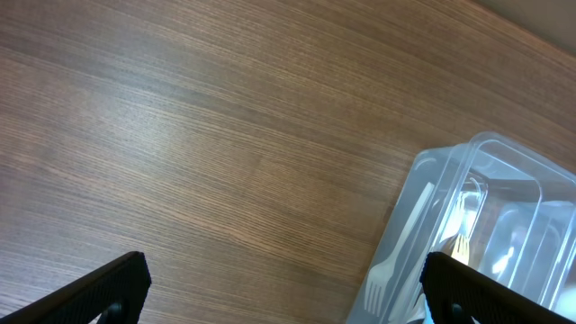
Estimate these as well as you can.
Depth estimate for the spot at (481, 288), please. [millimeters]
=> 68
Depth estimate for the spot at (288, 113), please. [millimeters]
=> 330
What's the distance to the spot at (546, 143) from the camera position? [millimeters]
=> 386
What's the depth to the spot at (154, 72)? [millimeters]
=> 307
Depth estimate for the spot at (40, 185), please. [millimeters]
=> 291
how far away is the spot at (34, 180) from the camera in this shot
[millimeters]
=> 290
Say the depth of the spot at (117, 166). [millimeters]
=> 302
